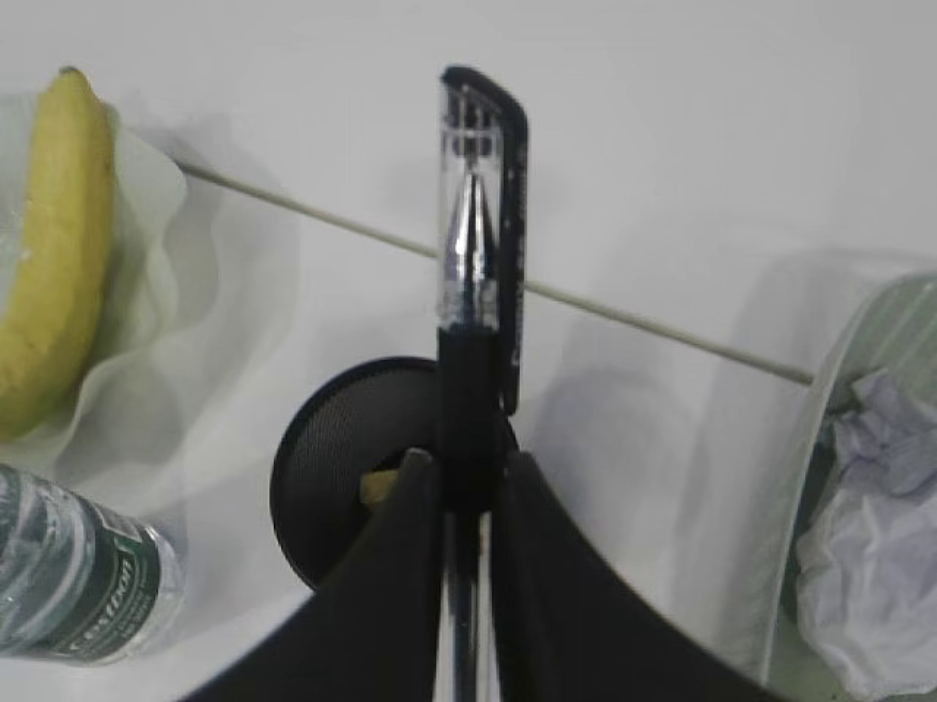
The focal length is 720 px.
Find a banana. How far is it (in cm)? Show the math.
Position in the image: (56, 293)
Edges: (30, 429), (90, 85)
Size in the image = √((90 - 30)² + (429 - 85)²) = 349 px
Actual size ≈ 18.0 cm
Depth = focal length · actual size / size in the image = 720 · 18.0 / 349 = 37.1 cm
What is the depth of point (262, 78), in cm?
46.3
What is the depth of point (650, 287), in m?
0.372
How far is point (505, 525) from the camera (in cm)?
9.2
